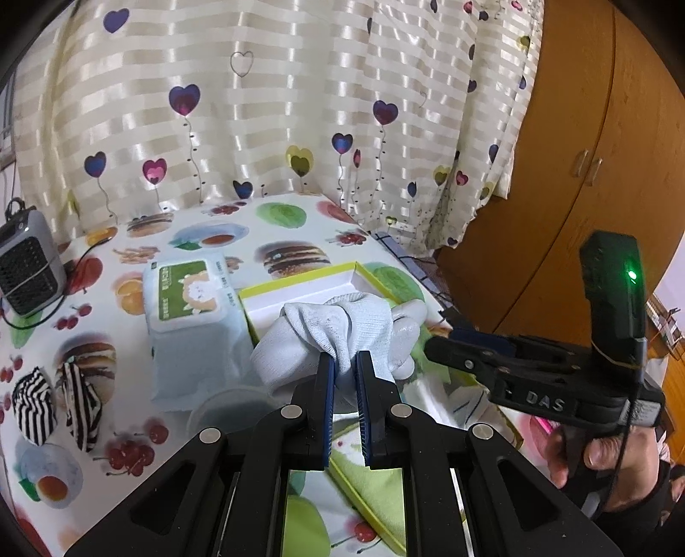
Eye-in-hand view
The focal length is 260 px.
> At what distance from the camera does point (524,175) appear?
The estimated depth of point (524,175) from the camera is 66.7 centimeters.
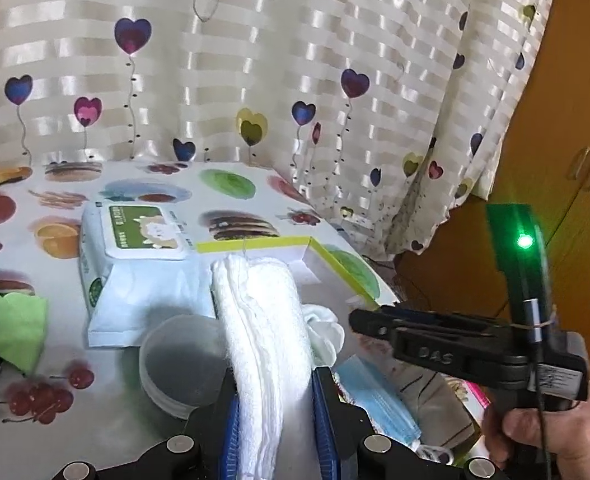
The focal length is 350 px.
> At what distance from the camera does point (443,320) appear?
The estimated depth of point (443,320) from the camera is 25.4 centimeters.
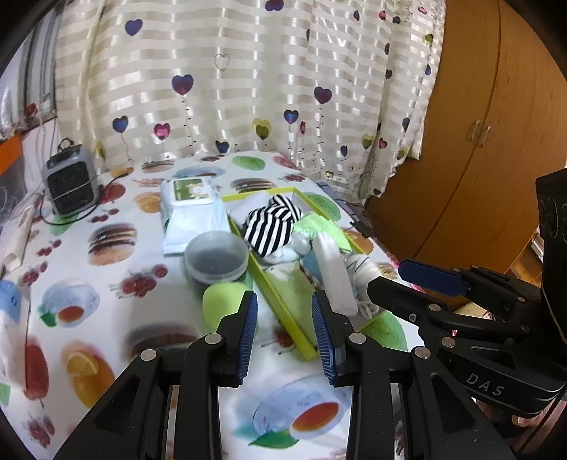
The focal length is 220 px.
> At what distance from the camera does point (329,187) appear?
The estimated depth of point (329,187) from the camera is 85.0 centimeters.
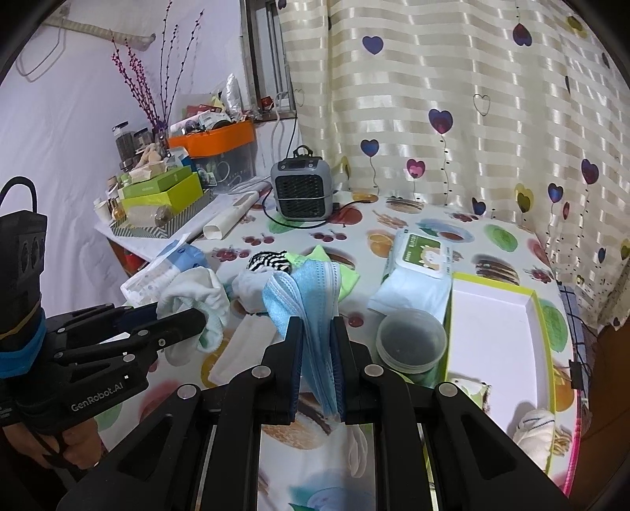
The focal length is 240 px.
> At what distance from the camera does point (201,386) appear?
The estimated depth of point (201,386) from the camera is 24.0 centimeters.
